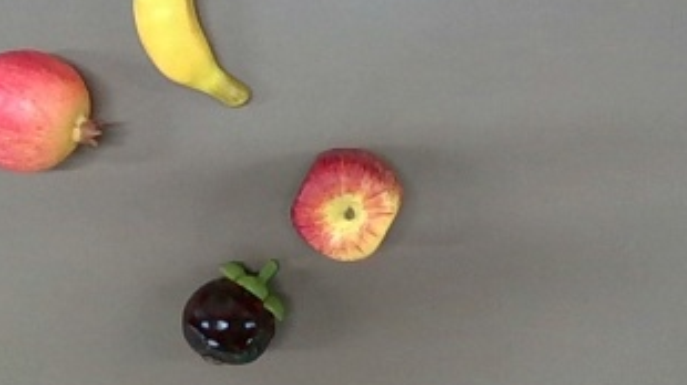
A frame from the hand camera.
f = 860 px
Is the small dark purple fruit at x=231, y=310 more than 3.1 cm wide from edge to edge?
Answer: yes
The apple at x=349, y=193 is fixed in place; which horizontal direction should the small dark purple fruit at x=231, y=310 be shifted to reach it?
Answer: right
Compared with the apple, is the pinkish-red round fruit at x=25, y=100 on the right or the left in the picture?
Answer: left
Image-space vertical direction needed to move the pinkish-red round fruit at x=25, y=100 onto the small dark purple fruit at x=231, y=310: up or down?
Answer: down
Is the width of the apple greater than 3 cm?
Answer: yes
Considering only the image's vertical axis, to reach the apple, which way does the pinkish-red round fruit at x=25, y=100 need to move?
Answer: down
